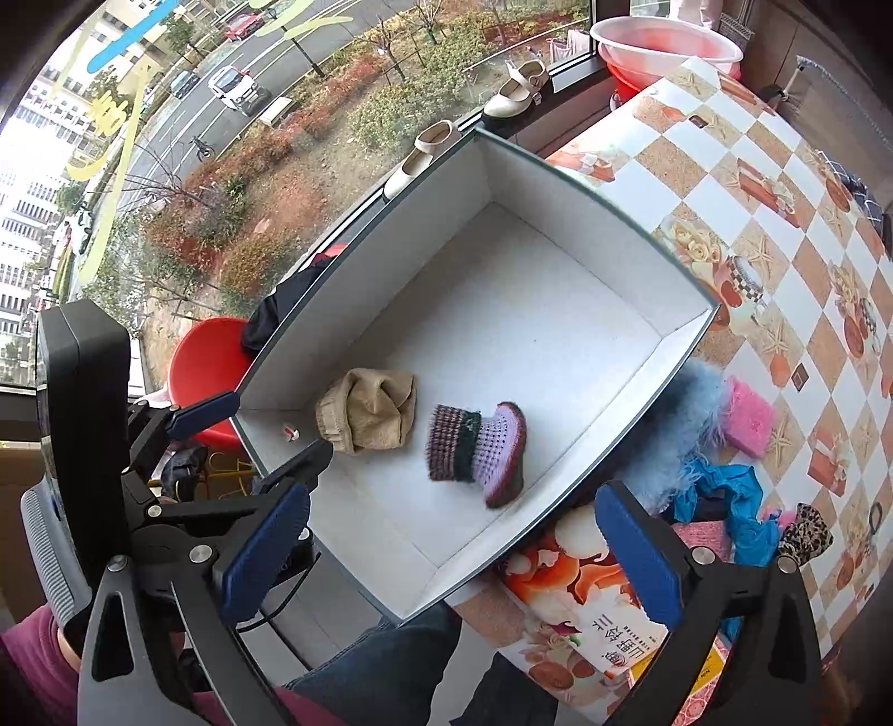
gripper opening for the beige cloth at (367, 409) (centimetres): 8.1
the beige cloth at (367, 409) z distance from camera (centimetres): 26.7
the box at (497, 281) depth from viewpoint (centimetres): 28.3
